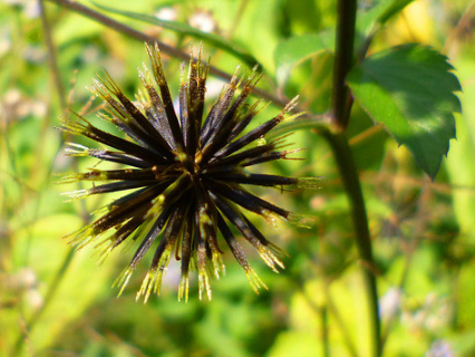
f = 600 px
For the sunlit leaf near column 410, row 99, the width is 12 mm.
For the dark spiky seed, the width is 26 mm.
From the sunlit leaf near column 410, row 99 to the dark spiky seed near column 181, row 176 it is 24 mm.
The sunlit leaf near column 410, row 99 lies at roughly 59 mm from the camera.
